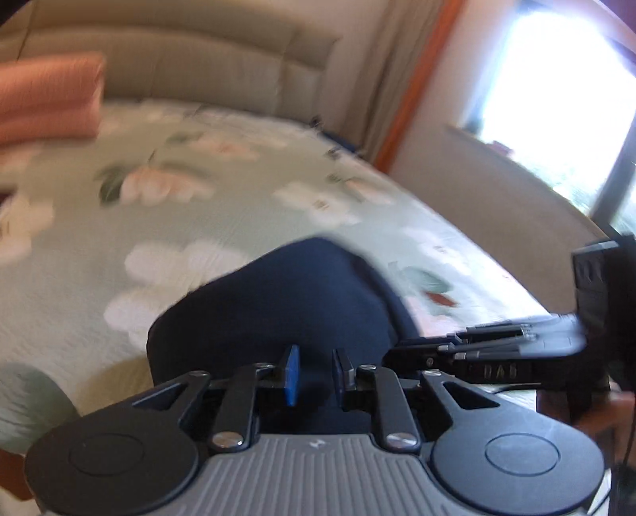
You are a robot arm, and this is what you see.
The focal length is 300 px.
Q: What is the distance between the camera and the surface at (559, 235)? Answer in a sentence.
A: From the lens, the surface at (559, 235) is about 1189 millimetres away.
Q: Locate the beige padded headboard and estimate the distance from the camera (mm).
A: (199, 68), 939 millimetres
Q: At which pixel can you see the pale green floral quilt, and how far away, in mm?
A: (199, 199), 461 millimetres
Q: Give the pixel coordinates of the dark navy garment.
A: (278, 302)
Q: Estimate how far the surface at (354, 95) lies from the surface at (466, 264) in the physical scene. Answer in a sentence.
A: The surface at (466, 264) and the surface at (354, 95) sit about 1568 millimetres from each other.
